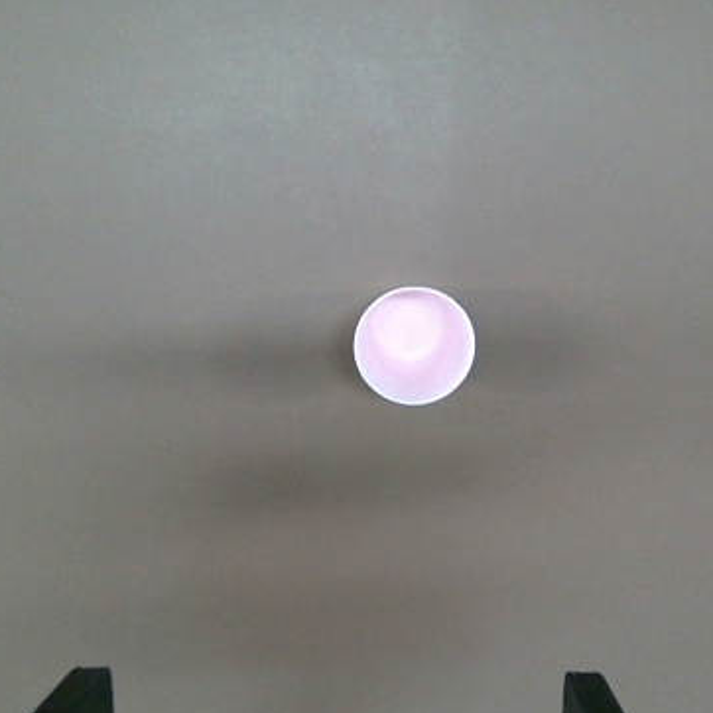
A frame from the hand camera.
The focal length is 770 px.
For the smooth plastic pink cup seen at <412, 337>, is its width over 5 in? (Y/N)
N

